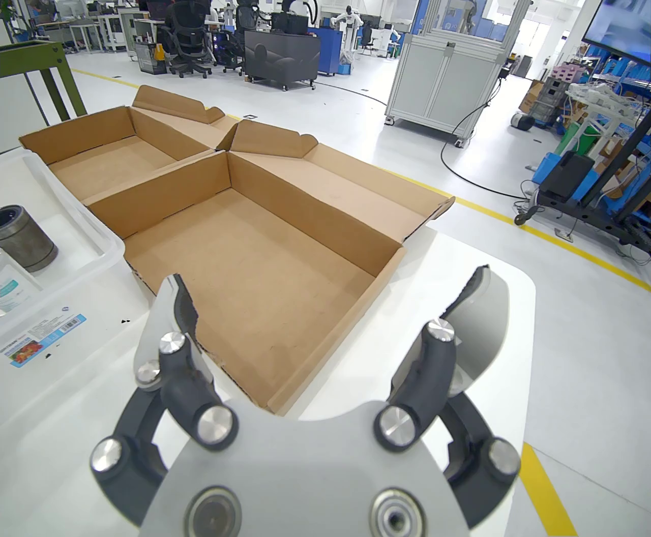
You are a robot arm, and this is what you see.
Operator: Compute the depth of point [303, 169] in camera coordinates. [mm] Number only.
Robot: 451
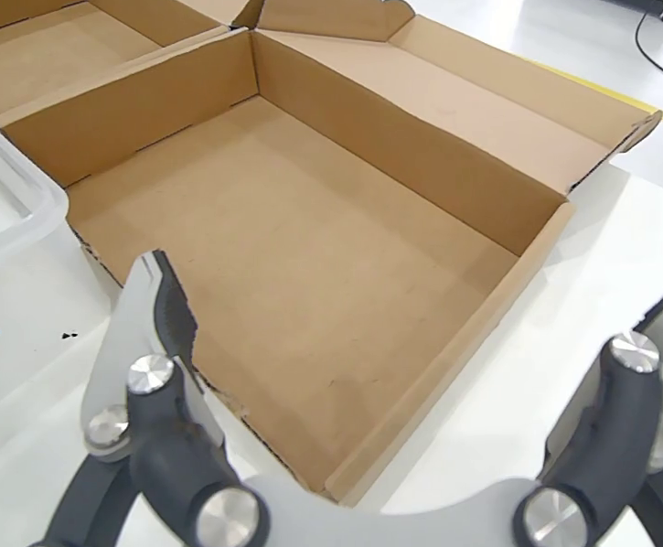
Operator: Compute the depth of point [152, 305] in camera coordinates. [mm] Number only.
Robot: 107
